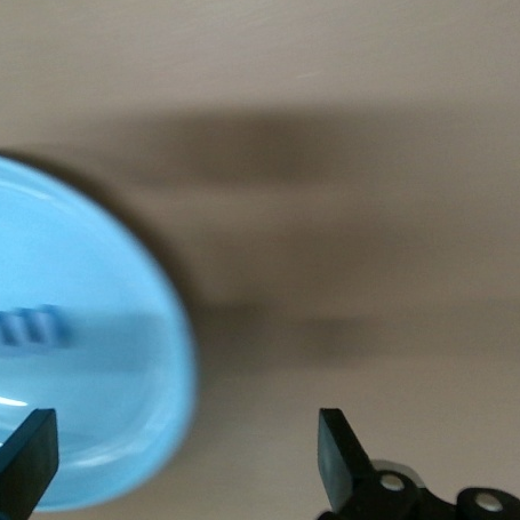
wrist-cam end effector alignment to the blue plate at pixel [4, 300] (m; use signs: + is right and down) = (-0.093, -0.034)
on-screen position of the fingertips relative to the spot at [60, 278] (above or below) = below
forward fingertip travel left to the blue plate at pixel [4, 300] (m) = 0.052
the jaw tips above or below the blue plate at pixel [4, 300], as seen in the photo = below
